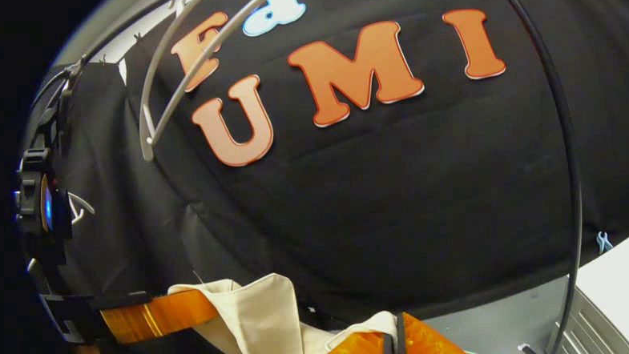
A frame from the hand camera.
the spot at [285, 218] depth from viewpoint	0.96 m.
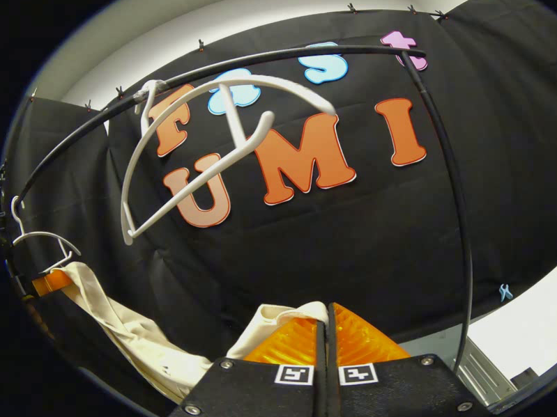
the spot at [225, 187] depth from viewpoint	0.90 m.
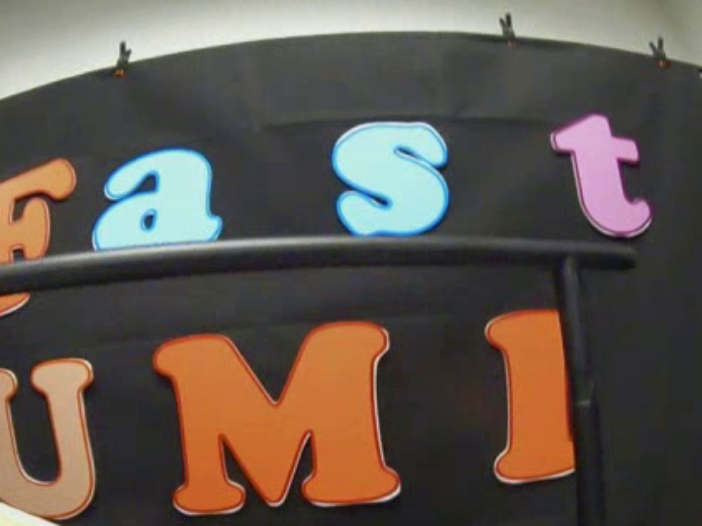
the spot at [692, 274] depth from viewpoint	0.88 m.
